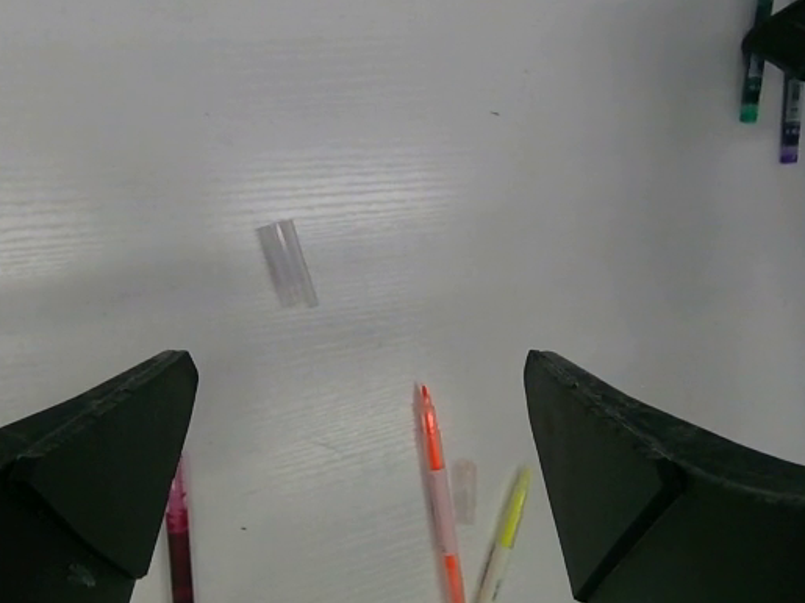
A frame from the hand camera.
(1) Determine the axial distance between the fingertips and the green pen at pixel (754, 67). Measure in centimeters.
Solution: 29.1 centimeters
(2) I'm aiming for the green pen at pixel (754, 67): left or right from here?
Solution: right
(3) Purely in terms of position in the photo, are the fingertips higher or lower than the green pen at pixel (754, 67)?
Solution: lower
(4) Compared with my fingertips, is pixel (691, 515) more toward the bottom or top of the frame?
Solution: bottom
